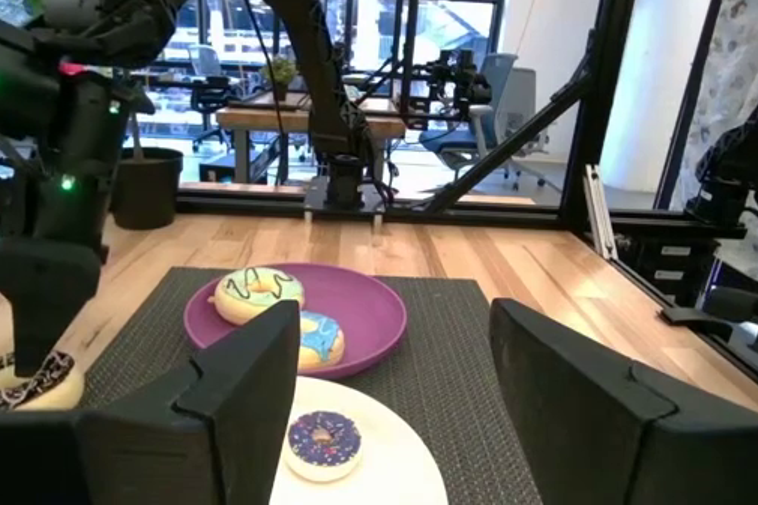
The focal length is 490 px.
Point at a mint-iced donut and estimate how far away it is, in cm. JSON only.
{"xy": [252, 287], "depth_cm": 45.6}
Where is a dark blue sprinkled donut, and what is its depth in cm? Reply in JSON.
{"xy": [323, 432], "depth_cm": 30.8}
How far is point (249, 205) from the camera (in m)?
0.763
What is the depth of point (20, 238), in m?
0.287
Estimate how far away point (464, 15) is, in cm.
377.5
